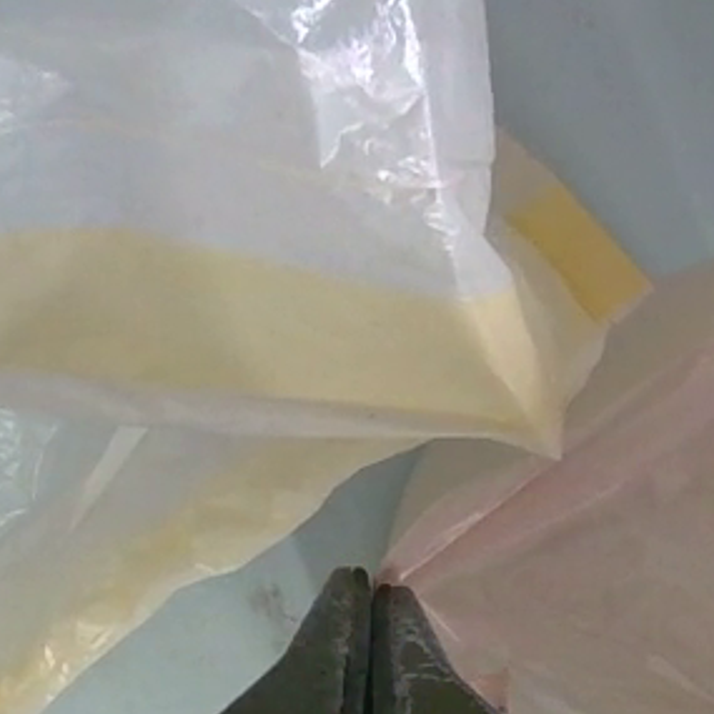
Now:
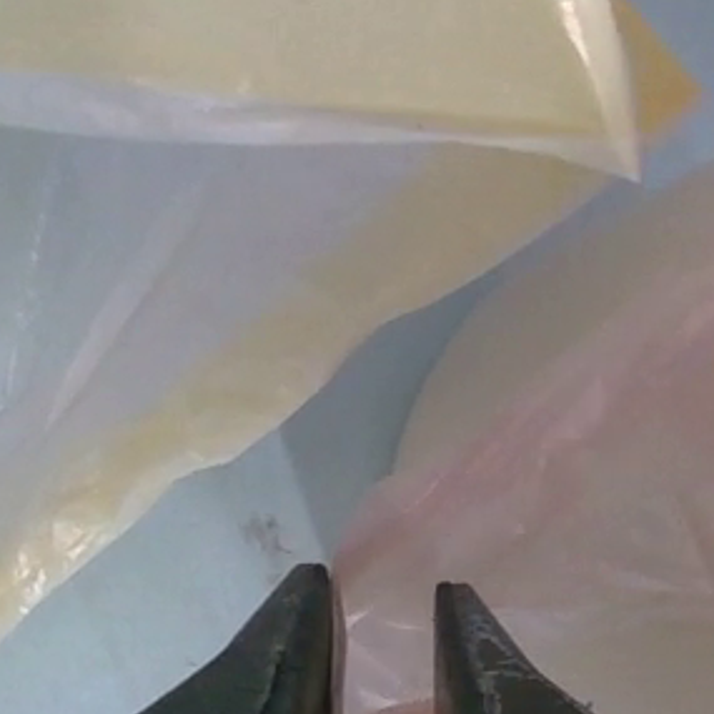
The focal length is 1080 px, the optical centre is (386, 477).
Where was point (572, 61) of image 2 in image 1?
[496, 385]
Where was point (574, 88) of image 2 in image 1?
[500, 400]
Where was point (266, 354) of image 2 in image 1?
[263, 484]
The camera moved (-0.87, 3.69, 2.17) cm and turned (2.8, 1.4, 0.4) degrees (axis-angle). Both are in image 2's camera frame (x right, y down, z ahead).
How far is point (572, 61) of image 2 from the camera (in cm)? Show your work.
Match in image 1: (496, 385)
Lens distortion: small
Corrected for the turn = (496, 385) rotated by (-2.8, -1.4, -0.4) degrees = (469, 437)
Parallax in y = 437 - 61 = 376 px
Pixels from centre = 437 - 477 = -40 px
Depth = (focal length * move down - pixels from centre * move ahead) / parallax = (1080 * 3.69 - (-40) * 2.17) / 376 = (3985.2 - (-86.8)) / 376 = 4072 / 376 = 10.8 cm
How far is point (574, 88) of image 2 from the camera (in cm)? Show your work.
Match in image 1: (500, 400)
Lens distortion: small
Corrected for the turn = (500, 400) rotated by (-2.8, -1.4, -0.4) degrees = (473, 452)
Parallax in y = 452 - 88 = 364 px
Pixels from centre = 452 - 477 = -25 px
Depth = (focal length * move down - pixels from centre * move ahead) / parallax = (1080 * 3.69 - (-25) * 2.17) / 364 = (3985.2 - (-54.25)) / 364 = 4039.45 / 364 = 11.1 cm
